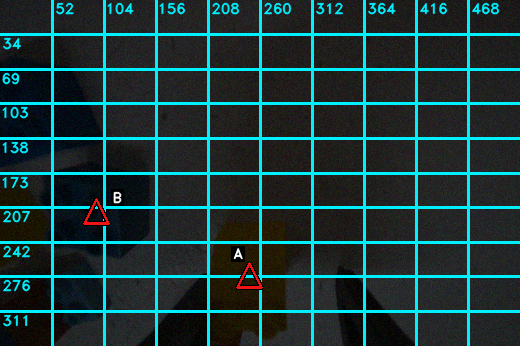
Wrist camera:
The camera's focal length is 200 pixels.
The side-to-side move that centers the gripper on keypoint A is 10 millimetres left.
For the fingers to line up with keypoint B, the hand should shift 75 millimetres left.
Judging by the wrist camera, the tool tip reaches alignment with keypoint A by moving up.
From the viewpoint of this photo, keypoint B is 83 millimetres away.
